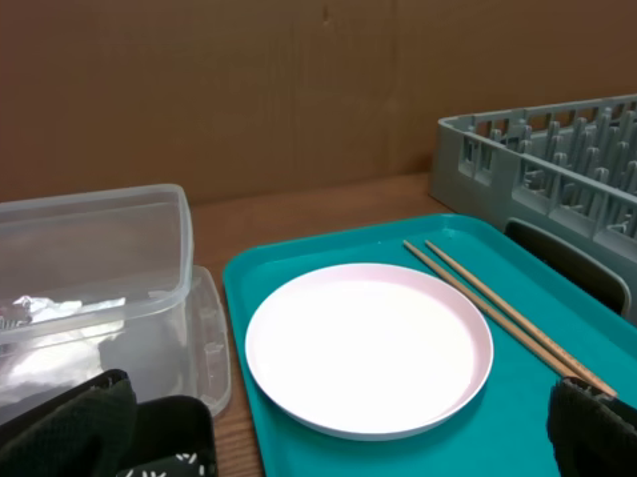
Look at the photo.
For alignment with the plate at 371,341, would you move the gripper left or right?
right
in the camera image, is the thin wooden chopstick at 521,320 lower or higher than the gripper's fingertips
higher
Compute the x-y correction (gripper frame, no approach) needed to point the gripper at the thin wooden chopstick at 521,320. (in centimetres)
right by 15.1 cm / down by 14.9 cm
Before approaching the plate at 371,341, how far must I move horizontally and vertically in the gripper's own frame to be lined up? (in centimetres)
right by 2.2 cm / down by 15.4 cm
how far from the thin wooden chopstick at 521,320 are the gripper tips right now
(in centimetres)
31.3 cm
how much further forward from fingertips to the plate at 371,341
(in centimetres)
20.7 cm
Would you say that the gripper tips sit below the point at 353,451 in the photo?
no
